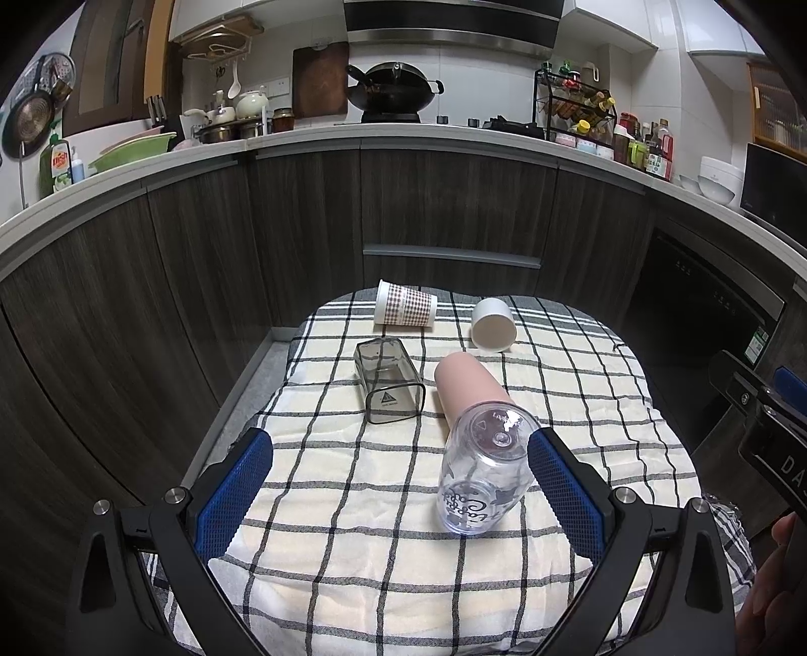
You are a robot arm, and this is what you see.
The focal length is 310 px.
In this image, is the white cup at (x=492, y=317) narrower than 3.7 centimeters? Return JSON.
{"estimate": false}
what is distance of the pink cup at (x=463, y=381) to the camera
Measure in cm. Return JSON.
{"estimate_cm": 32.0}
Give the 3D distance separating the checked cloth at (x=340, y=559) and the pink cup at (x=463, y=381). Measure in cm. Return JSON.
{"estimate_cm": 21.4}
